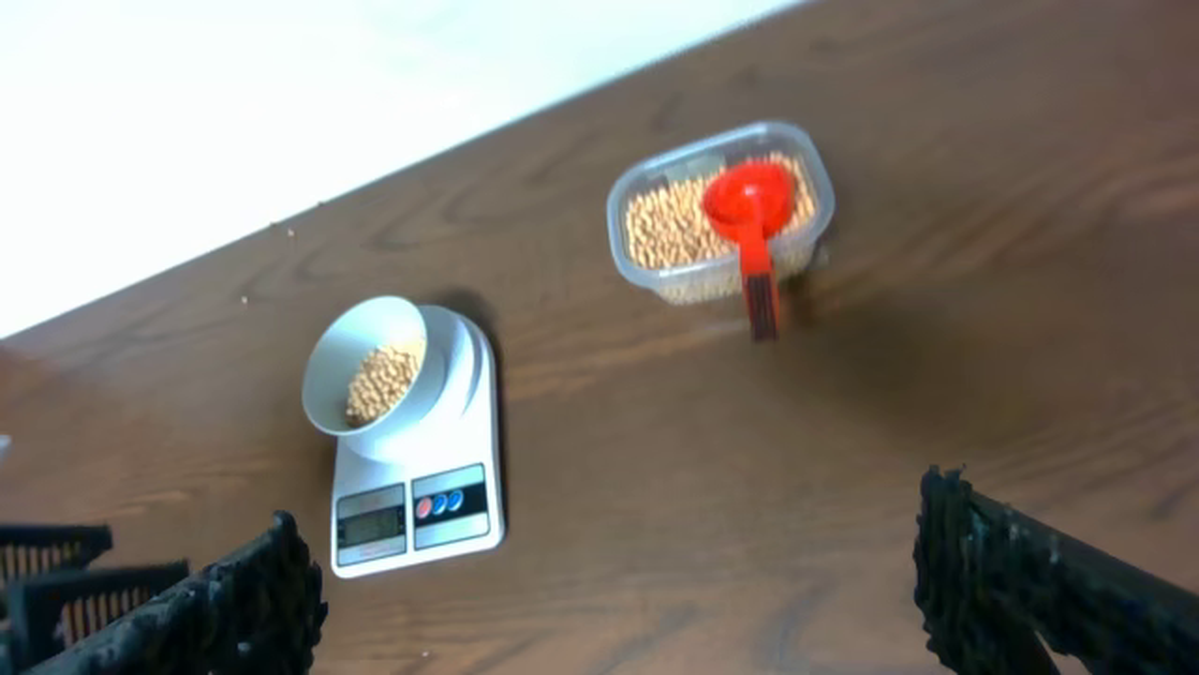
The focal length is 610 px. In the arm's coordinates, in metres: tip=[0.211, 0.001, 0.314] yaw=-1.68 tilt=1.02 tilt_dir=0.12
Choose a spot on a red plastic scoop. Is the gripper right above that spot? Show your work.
Red plastic scoop: at (752, 190)
Where the gripper would land: (786, 668)
Gap right in the picture ≈ 0.027 m, ignoring height (the point only appears left of the landing spot because of the viewpoint)
Gap up in the picture ≈ 0.302 m
Picture right, in the arm's axes = (cos(yaw), sin(yaw)) = (cos(-1.68), sin(-1.68)) = (-0.109, -0.994)
Picture up, in the arm's axes = (-sin(yaw), cos(yaw)) = (0.994, -0.109)
Move = gap right × picture right + gap up × picture up = 0.027 × (-0.109, -0.994) + 0.302 × (0.994, -0.109) = (0.297, -0.060) m
Goal = tip + move = (0.211, 0.001) + (0.297, -0.060) = (0.508, -0.059) m
Length of the move = √(0.297² + (-0.060)²) = 0.303 m
Lined up (within 0.02 m)? 0.303 ≥ 0.02, so no
